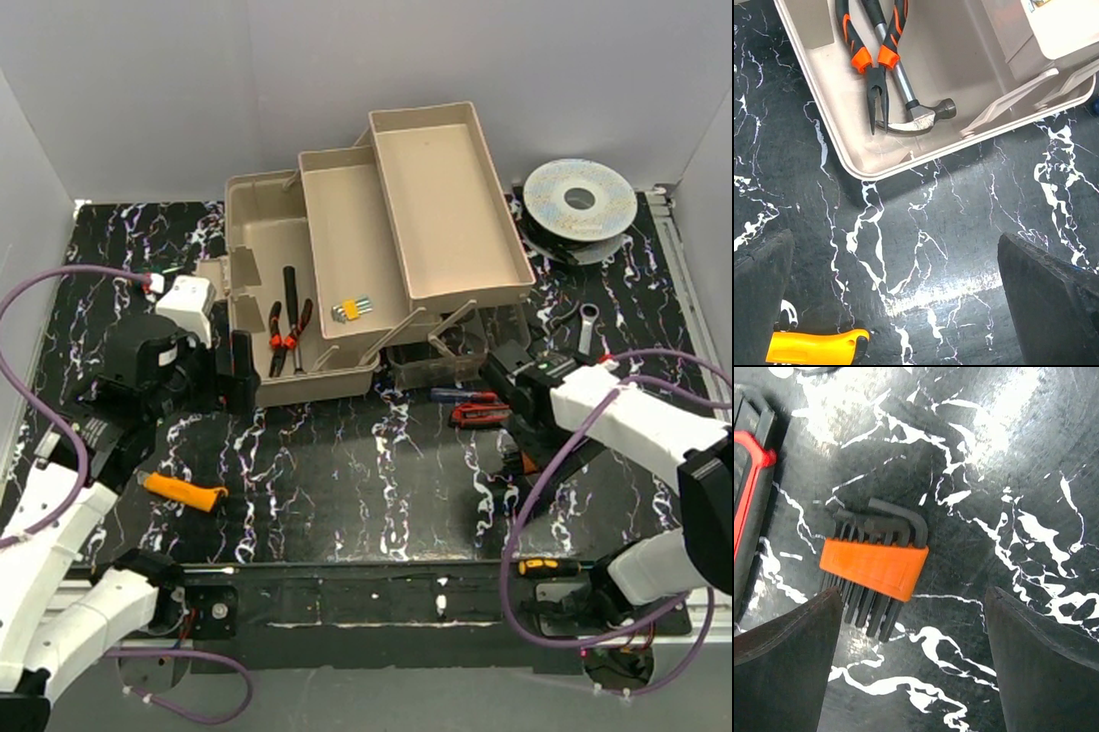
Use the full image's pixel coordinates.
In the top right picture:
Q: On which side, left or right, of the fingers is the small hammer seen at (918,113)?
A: right
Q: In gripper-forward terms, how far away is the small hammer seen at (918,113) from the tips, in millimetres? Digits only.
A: 205
